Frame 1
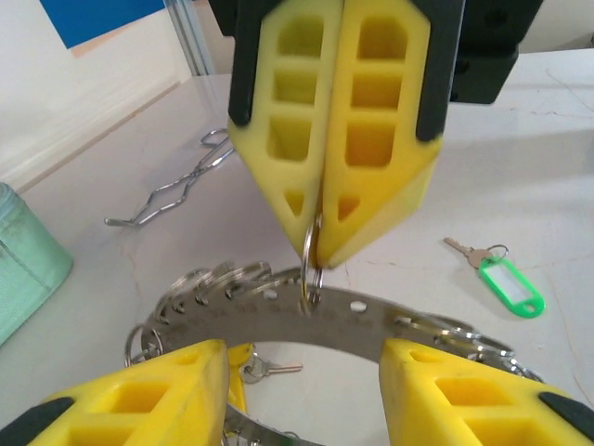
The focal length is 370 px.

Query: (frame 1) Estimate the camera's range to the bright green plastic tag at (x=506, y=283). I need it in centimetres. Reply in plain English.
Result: That's 24.0 centimeters.
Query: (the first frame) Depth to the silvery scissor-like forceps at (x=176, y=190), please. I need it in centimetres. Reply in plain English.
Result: Roughly 41.9 centimeters from the viewpoint.
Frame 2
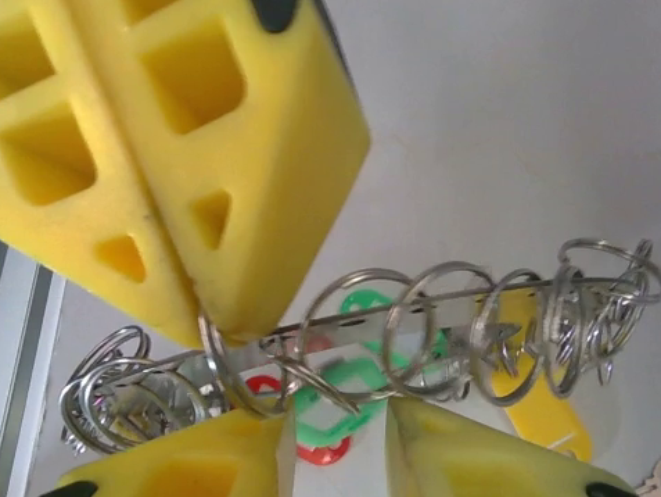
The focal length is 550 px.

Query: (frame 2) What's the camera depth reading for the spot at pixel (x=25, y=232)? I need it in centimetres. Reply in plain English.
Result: The depth is 6.5 centimeters.
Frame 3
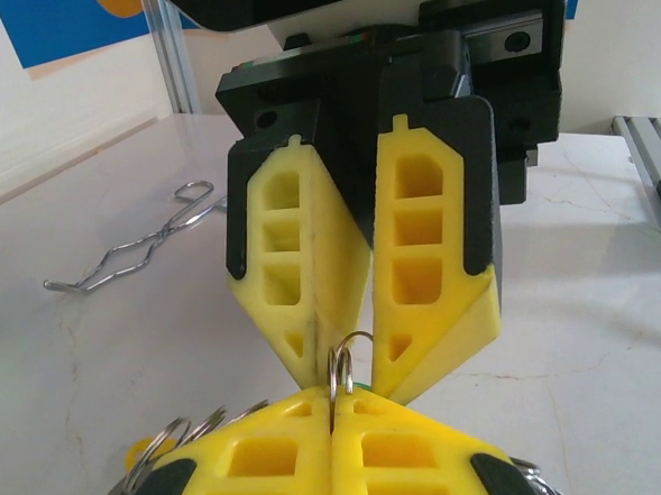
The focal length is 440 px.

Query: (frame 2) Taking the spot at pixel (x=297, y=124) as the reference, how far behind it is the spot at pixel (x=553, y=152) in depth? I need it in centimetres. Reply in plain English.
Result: By about 18.4 centimeters.
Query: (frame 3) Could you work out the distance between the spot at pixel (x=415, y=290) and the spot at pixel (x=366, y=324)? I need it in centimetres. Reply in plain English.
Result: Approximately 22.3 centimeters.
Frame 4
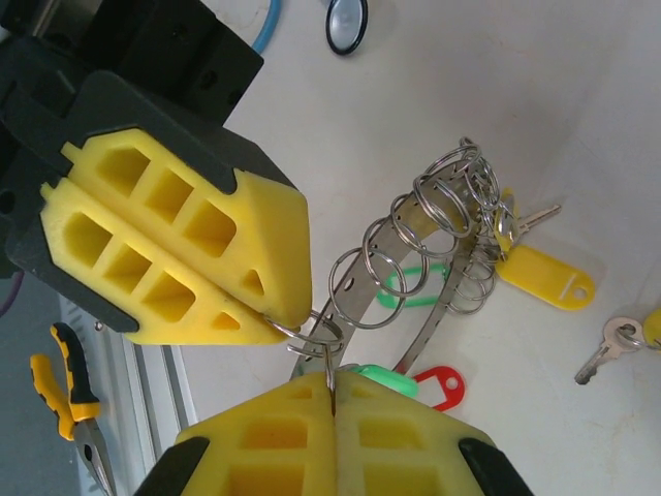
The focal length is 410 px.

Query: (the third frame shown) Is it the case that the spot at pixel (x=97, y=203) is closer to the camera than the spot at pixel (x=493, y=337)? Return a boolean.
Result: false
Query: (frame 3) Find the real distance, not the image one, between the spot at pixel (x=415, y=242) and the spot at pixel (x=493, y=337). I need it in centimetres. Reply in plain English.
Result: Roughly 2.8 centimeters.
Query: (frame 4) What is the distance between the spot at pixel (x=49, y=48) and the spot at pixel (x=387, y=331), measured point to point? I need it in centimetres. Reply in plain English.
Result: Approximately 20.2 centimeters.
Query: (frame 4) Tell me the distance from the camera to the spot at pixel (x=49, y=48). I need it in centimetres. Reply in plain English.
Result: 10.1 centimeters, roughly.
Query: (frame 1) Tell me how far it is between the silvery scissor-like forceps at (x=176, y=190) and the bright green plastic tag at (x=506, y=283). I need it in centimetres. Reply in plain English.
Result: About 33.9 centimeters.
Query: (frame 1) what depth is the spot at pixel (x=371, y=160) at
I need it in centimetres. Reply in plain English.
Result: Close to 8.8 centimeters.
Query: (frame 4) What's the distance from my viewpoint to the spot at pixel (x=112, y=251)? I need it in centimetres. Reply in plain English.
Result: It's roughly 9.6 centimeters from the lens.
